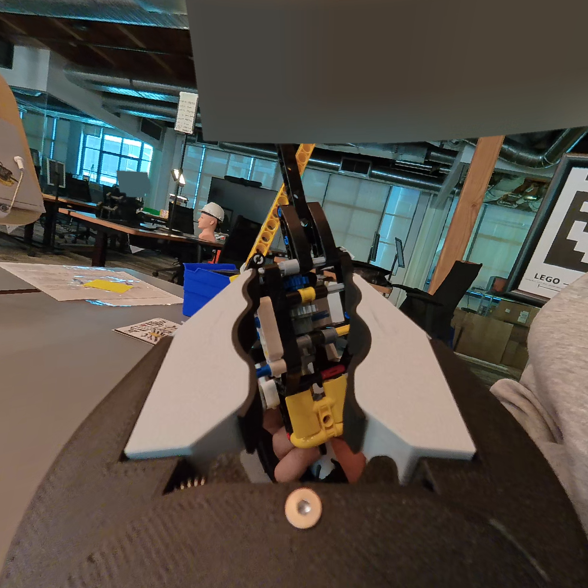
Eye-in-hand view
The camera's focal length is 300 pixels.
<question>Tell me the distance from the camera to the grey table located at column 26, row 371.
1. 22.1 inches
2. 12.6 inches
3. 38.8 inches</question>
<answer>2.</answer>
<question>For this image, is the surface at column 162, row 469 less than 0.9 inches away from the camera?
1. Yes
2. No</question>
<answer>2.</answer>
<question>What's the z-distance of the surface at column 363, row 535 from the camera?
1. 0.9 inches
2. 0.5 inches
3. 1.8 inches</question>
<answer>3.</answer>
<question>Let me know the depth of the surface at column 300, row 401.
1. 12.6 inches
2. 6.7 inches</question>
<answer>2.</answer>
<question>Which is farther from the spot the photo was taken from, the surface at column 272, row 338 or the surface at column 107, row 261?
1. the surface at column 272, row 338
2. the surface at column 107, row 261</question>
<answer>2.</answer>
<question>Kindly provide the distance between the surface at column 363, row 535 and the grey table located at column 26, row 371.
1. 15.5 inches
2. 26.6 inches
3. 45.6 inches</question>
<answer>1.</answer>
